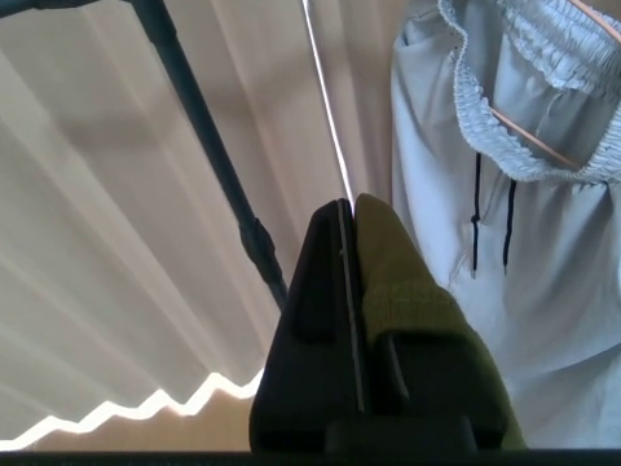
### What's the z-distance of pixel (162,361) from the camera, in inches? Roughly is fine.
About 45 in.

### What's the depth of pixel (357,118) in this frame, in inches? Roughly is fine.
Its depth is about 26 in.

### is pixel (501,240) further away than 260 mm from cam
yes

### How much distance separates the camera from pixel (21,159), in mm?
Pixel (21,159) sits about 684 mm away.

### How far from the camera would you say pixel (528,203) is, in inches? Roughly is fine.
The depth is 15 in.

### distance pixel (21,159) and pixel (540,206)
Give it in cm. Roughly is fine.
Close to 74 cm.

